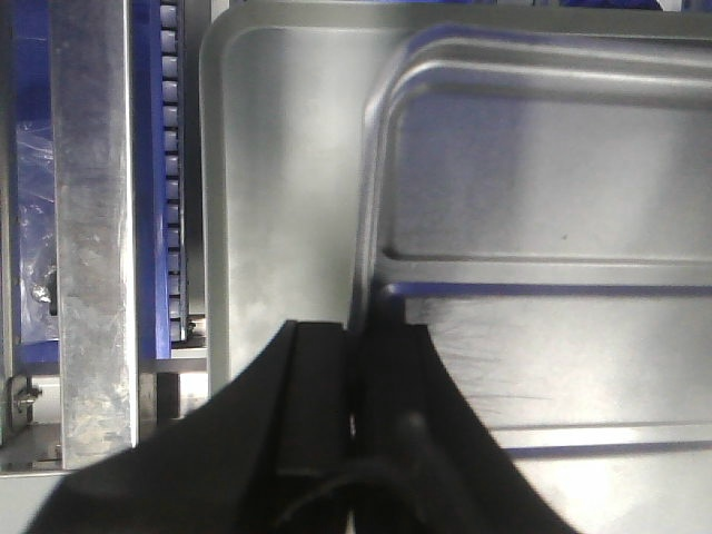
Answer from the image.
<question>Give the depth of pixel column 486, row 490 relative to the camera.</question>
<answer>0.065 m</answer>
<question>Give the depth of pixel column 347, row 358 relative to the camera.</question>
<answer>0.101 m</answer>
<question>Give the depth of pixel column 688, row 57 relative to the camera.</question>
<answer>0.127 m</answer>
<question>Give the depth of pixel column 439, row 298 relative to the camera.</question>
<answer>0.138 m</answer>
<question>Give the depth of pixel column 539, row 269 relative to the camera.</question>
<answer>0.140 m</answer>
